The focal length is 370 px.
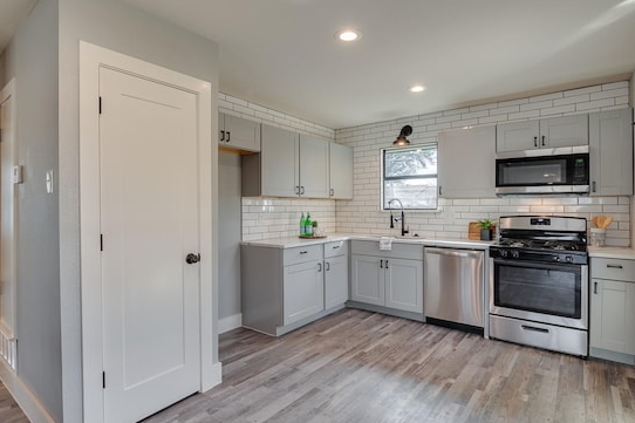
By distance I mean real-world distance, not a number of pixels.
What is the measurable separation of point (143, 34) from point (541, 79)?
3.28 meters

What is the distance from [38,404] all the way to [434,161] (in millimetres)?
4373

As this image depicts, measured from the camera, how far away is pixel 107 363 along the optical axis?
2040 mm

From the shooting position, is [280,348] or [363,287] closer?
[280,348]

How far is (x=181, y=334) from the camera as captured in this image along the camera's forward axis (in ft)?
7.92

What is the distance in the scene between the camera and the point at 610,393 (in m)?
2.54

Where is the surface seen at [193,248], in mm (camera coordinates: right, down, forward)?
(-827, 251, 2462)

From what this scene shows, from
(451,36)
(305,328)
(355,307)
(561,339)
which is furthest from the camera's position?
(355,307)

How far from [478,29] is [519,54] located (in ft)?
2.00

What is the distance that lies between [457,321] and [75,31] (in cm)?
389

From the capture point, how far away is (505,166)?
3.76 metres

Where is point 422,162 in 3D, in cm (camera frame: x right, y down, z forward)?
(136, -64, 477)

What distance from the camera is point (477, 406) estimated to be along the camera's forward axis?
7.82ft

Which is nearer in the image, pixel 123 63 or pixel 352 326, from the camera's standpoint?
pixel 123 63

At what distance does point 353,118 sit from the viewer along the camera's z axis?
190 inches

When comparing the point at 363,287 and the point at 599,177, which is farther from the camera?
the point at 363,287

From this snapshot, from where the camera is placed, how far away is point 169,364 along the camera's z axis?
7.72 ft

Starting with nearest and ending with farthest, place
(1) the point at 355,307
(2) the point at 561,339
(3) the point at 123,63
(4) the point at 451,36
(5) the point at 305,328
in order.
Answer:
(3) the point at 123,63 → (4) the point at 451,36 → (2) the point at 561,339 → (5) the point at 305,328 → (1) the point at 355,307

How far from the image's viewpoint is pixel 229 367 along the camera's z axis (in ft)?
9.66

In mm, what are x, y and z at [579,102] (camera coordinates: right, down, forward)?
(2566, -1068, 3614)

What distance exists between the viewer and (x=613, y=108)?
343 cm

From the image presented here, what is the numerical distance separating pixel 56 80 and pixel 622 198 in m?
4.49

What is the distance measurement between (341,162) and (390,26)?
2.69m
